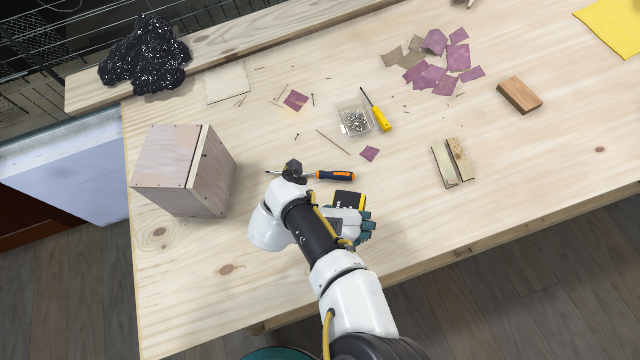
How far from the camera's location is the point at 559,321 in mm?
1527

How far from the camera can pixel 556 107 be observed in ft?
3.15

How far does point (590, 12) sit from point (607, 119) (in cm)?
41.2

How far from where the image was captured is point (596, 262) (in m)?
1.61

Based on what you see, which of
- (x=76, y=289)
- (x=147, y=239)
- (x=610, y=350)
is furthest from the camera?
(x=76, y=289)

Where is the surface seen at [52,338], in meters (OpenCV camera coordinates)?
(-1.396, 0.827, 1.784)

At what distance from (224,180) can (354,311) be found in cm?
66.1

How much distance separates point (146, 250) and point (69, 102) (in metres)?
0.63

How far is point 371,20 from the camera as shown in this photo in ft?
3.94

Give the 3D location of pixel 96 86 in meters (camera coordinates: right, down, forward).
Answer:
(-0.766, -0.320, 1.172)

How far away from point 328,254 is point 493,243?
127.9cm

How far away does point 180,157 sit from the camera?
794mm

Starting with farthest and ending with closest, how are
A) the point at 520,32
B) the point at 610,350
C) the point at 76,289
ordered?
the point at 76,289, the point at 610,350, the point at 520,32

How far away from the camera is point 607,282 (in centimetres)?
157.0

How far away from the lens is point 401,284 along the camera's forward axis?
1680 millimetres

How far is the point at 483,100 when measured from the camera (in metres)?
1.00

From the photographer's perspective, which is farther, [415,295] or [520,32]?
[415,295]

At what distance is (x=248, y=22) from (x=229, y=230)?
754 millimetres

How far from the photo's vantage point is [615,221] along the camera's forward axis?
1.68m

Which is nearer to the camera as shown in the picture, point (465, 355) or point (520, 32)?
point (520, 32)

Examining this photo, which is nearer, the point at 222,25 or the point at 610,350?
the point at 222,25

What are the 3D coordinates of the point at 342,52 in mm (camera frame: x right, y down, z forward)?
(76, -430, 1153)

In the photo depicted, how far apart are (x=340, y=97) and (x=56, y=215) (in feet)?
5.87
